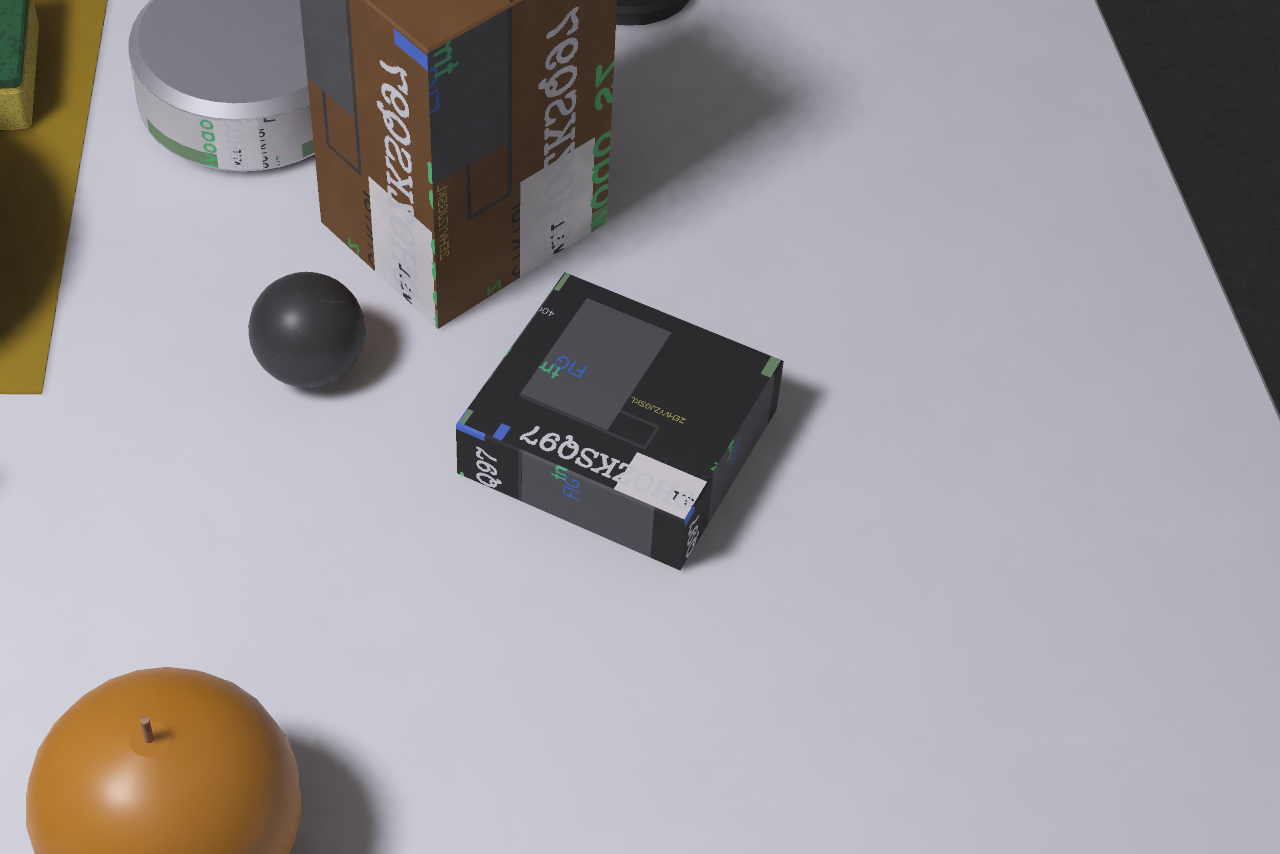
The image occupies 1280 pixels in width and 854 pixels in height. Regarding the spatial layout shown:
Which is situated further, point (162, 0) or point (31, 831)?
point (162, 0)

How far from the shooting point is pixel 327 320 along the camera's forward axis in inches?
29.54

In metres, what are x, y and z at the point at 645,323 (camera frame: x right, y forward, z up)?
(0.002, 0.766, 0.035)

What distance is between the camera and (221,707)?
2.043 ft

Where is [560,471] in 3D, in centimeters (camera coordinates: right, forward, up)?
(-2.6, 72.7, -1.4)

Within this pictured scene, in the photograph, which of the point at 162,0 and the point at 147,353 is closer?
the point at 147,353

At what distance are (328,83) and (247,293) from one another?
8.9cm

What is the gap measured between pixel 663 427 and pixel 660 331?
42 mm

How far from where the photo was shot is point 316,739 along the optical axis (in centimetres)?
69.2

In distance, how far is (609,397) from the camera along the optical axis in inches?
29.32

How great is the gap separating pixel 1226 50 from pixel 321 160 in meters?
1.489

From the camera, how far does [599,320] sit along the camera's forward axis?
2.511ft

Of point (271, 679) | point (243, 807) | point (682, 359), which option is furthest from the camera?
point (682, 359)

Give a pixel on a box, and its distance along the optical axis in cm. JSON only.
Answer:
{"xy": [619, 419], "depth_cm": 73.9}

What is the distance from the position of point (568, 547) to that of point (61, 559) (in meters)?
0.165

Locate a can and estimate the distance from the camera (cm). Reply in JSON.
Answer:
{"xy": [224, 81], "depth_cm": 82.0}

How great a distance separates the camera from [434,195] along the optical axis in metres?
0.743

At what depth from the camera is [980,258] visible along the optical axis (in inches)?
32.68

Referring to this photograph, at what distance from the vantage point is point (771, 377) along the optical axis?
0.754 m
